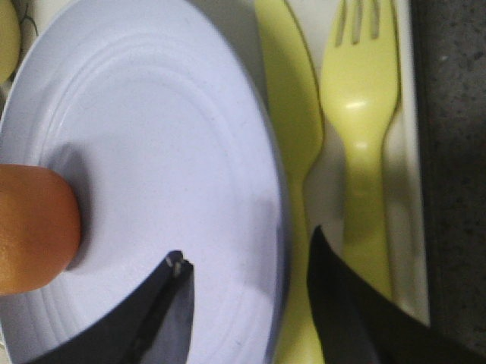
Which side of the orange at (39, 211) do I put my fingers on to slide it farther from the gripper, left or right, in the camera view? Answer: right
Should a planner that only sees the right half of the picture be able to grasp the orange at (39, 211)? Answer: no
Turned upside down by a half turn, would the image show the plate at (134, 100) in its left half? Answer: no
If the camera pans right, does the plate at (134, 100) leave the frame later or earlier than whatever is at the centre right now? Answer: earlier
